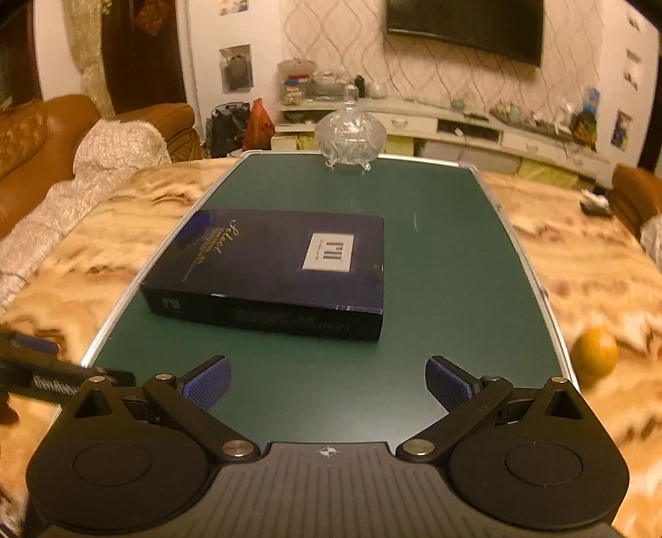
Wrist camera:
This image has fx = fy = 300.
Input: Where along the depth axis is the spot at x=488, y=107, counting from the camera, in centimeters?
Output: 175.3 cm
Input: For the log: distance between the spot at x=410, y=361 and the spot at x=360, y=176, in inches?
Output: 16.7 in
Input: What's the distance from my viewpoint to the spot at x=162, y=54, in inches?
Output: 64.6 in
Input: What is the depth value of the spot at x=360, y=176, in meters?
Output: 0.600 m
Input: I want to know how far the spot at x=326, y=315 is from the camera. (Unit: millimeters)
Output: 294 mm
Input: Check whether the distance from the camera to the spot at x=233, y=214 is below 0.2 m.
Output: no
